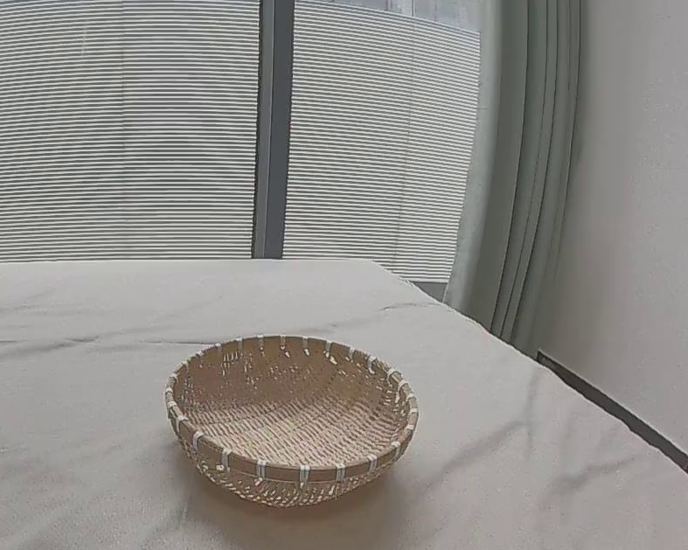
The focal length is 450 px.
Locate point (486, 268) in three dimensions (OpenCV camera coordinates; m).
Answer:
(0.517, -0.032, 1.710)

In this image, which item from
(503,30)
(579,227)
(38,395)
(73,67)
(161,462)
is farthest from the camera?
(579,227)

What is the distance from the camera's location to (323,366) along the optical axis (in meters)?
0.612

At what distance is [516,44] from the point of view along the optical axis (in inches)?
61.43

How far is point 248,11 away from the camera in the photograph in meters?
1.444

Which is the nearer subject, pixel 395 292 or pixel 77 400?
pixel 77 400

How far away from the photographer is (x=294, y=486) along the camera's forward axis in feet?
1.193

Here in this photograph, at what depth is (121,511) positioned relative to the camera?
34.5 cm

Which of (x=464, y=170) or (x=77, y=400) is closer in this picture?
(x=77, y=400)

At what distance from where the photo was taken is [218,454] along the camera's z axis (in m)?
0.365

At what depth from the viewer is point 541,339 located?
1.860m

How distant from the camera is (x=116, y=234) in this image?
1.411 metres

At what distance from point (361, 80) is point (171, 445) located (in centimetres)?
138.7

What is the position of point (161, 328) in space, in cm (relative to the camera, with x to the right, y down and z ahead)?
(-33.4, 9.5, 79.1)

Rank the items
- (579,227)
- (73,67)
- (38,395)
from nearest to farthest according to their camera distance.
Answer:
1. (38,395)
2. (73,67)
3. (579,227)

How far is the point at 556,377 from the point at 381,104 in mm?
1068

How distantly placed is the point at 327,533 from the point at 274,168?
1244 mm

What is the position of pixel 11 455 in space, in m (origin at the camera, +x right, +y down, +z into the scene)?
(-0.350, 0.194, 0.372)

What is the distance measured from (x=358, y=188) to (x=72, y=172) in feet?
3.202

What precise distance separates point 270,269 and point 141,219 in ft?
1.657

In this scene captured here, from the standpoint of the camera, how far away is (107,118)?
4.352 ft

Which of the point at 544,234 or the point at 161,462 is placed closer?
the point at 161,462

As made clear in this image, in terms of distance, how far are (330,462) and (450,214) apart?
140.2 cm
